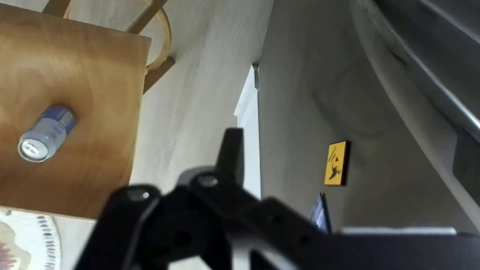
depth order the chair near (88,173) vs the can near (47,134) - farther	The chair
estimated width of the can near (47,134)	68 mm
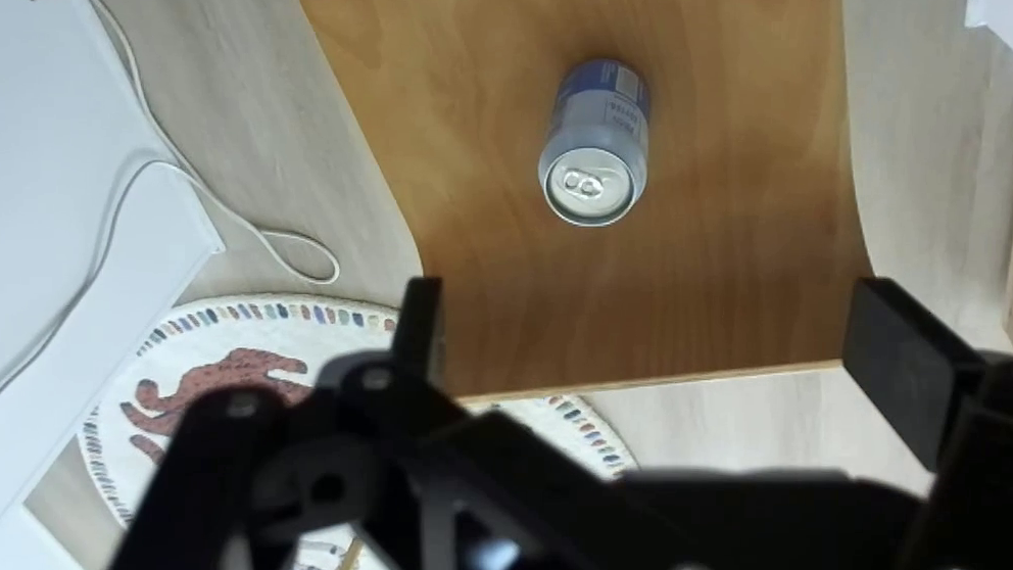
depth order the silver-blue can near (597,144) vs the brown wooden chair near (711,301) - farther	The brown wooden chair
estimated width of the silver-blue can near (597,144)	65 mm
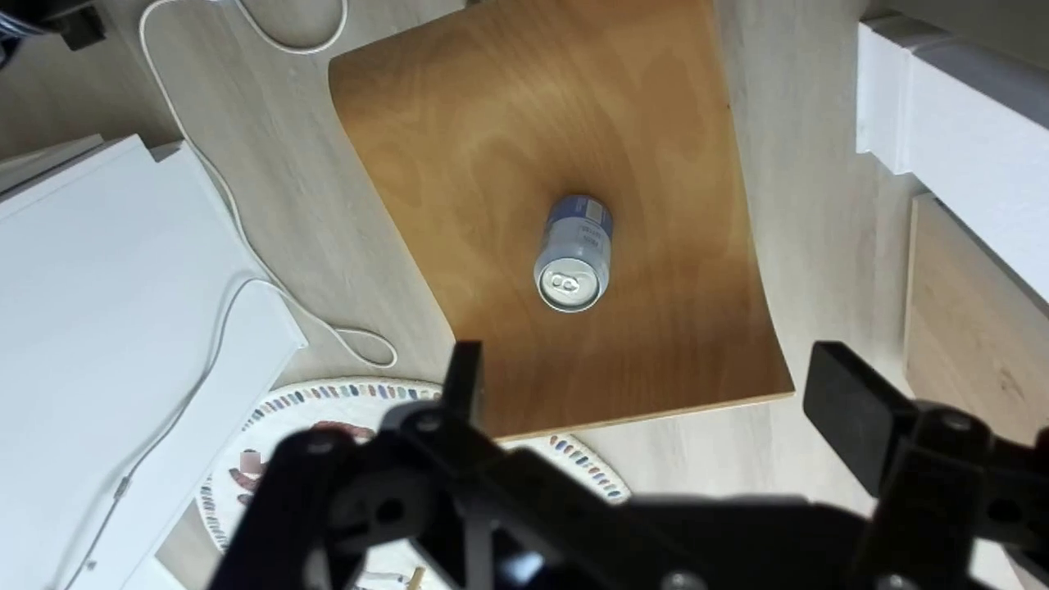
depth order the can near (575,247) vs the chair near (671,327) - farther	The chair
